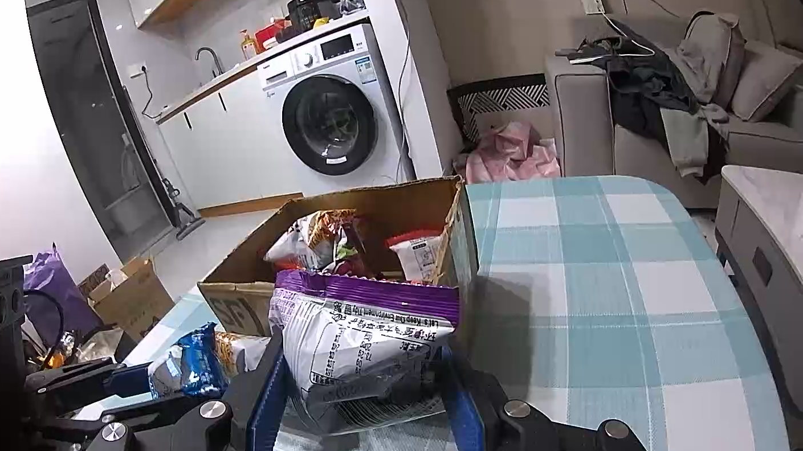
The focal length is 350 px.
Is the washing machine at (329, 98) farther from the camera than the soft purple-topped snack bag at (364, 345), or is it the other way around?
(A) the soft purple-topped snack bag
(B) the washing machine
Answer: B
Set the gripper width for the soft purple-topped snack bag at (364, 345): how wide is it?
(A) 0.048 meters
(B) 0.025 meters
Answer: A
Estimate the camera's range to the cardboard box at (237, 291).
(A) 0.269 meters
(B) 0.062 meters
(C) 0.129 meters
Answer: A
